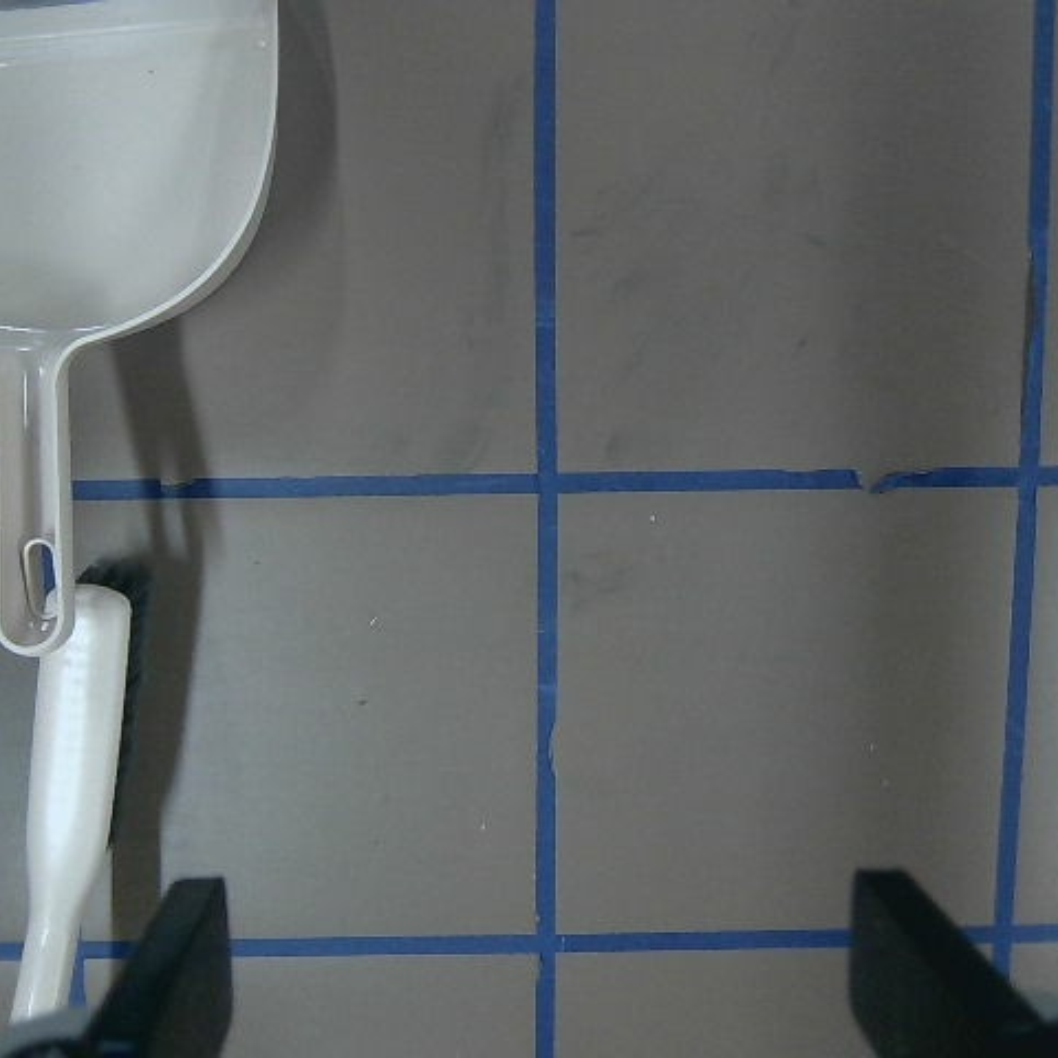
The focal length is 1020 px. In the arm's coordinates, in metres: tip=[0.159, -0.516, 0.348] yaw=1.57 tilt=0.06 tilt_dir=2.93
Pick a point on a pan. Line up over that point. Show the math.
Pan: pixel (14, 177)
Spot straight below the gripper: (483, 618)
Offset right in the picture ≈ -0.217 m
Offset up in the picture ≈ 0.214 m
Picture right, in the arm's axes = (cos(yaw), sin(yaw)) = (cos(1.57), sin(1.57)) = (0.001, 1.000)
Picture up, in the arm's axes = (-sin(yaw), cos(yaw)) = (-1.000, 0.001)
Move = offset right × picture right + offset up × picture up = -0.217 × (0.001, 1.000) + 0.214 × (-1.000, 0.001) = (-0.214, -0.217) m
Target = tip + move = (0.159, -0.516) + (-0.214, -0.217) = (-0.055, -0.733) m
Distance to move = √((-0.214)² + (-0.217)²) = 0.305 m
Lined up before moving (within 0.02 m)? 0.305 ≥ 0.02, so no
